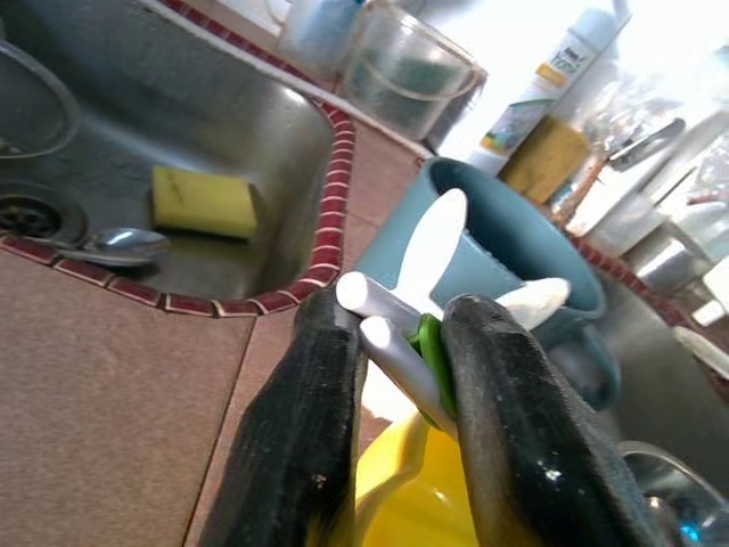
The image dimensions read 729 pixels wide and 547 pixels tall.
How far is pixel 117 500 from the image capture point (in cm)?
13.5

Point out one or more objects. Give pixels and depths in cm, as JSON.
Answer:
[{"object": "yellow sponge", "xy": [206, 199], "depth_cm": 45.3}]

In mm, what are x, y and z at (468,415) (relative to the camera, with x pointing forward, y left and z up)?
(72, -16, -23)

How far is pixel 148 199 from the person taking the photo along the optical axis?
442 mm

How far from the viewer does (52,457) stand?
0.442 ft

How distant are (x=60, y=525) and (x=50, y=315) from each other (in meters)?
0.07

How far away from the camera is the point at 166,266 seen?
16.01 inches

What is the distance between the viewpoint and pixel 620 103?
46.9 cm

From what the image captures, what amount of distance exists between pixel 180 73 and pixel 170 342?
1.156 feet

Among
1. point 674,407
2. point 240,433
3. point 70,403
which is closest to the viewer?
point 240,433

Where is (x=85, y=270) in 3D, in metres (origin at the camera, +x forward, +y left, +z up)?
(0.181, 0.113, 0.001)

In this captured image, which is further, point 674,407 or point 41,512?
point 674,407

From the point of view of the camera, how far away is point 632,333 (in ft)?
1.97

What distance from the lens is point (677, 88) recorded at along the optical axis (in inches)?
17.48

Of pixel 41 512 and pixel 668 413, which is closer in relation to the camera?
pixel 41 512

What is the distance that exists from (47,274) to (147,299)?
0.04 m

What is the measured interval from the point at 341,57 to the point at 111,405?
0.39 metres

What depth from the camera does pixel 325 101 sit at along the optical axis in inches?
17.23
